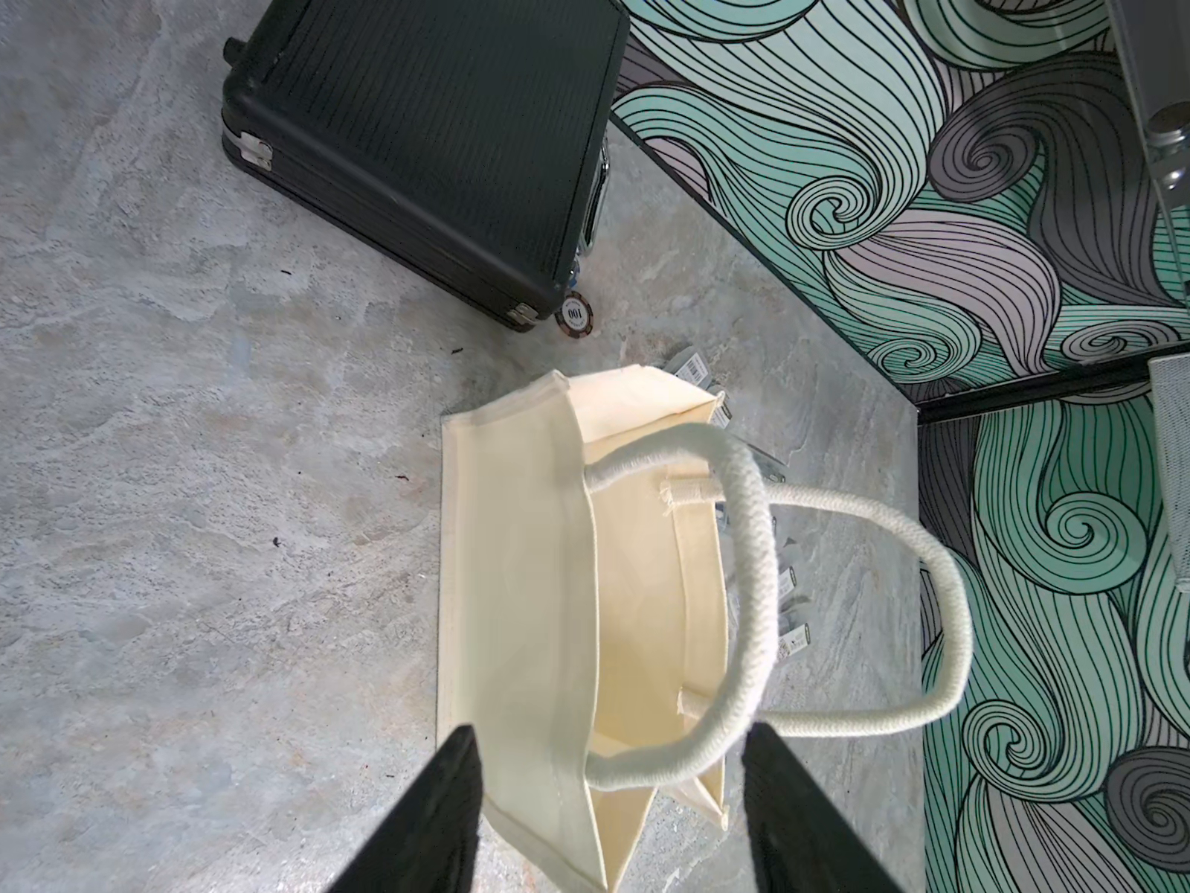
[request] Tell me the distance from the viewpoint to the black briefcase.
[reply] Roughly 0.333 meters.
